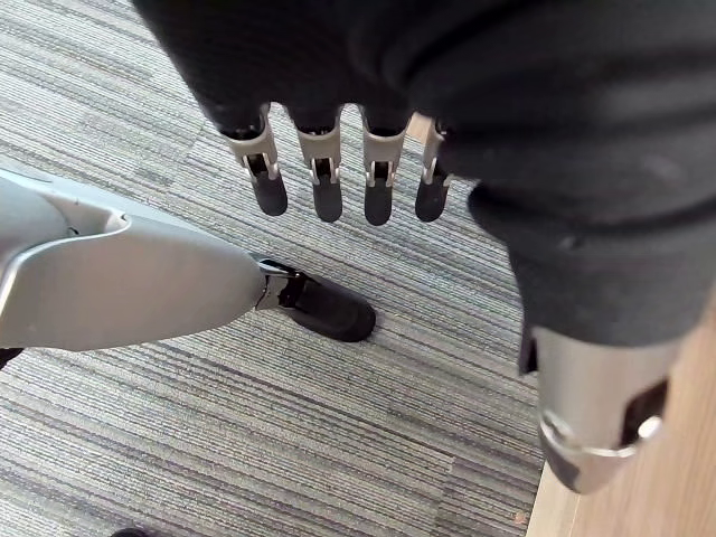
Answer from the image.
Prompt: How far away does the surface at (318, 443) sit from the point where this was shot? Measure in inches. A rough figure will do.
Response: 16 inches

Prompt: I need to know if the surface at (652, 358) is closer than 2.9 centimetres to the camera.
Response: no

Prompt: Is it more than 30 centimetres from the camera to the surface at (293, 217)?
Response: yes

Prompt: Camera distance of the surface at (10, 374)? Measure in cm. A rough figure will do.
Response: 39 centimetres

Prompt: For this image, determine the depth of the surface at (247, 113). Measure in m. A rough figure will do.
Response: 0.10 metres

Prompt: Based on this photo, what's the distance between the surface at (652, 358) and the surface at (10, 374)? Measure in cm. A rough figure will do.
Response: 58 centimetres

